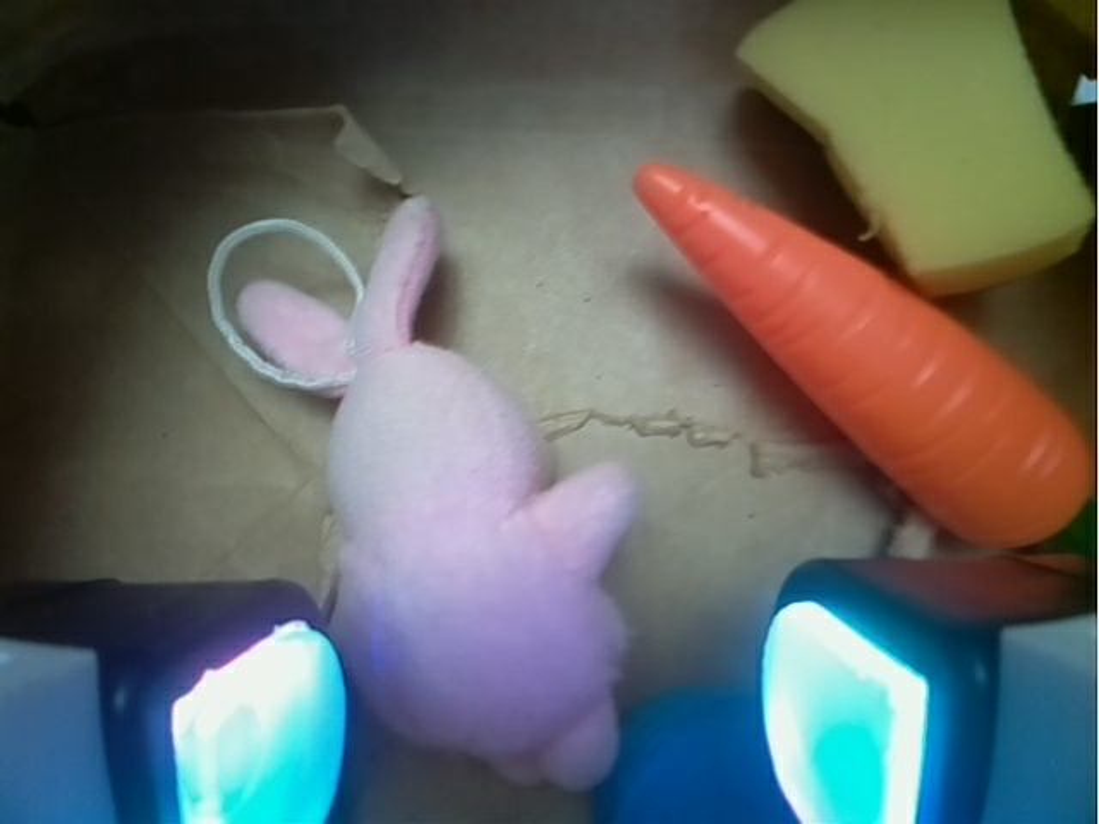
1. How far from the camera would you say the orange carrot is? Round it. Use a full sentence.
The depth of the orange carrot is 0.09 m.
2. How far from the camera would you say the pink bunny is? Round it. Use a full sentence.
The depth of the pink bunny is 0.08 m.
3. How far from the camera would you say the yellow sponge is? Round it. Use a full sentence.
The depth of the yellow sponge is 0.08 m.
4. Measured side to side, is the orange carrot larger than 0.045 m? Return a boolean.
False
